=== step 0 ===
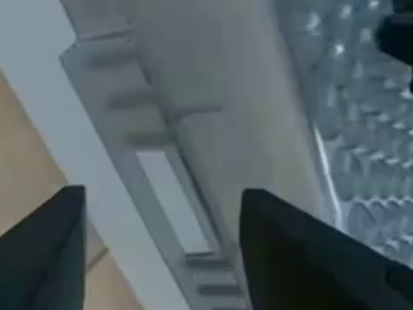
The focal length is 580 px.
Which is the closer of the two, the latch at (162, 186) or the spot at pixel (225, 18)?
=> The spot at pixel (225, 18).
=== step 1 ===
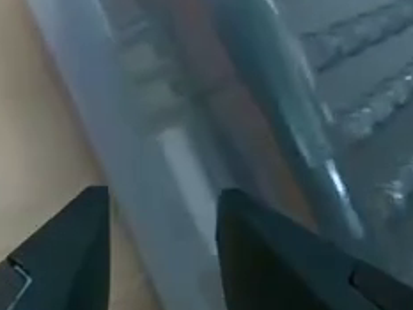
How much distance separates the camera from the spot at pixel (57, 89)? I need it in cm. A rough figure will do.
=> ~15 cm.
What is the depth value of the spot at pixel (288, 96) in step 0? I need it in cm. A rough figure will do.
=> ~12 cm.
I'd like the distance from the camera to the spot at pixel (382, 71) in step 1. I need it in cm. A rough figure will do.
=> ~15 cm.
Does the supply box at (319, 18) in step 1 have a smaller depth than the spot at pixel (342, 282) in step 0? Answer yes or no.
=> No.
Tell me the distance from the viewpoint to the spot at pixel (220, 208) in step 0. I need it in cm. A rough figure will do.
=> ~13 cm.
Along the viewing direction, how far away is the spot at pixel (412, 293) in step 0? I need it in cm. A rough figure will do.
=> ~7 cm.
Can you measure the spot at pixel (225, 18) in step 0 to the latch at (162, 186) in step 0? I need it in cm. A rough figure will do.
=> ~4 cm.
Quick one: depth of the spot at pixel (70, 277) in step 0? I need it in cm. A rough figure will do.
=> ~8 cm.
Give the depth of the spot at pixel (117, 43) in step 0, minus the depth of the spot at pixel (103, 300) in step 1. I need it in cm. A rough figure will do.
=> 2 cm.
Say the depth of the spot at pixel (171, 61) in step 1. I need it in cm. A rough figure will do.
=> ~12 cm.
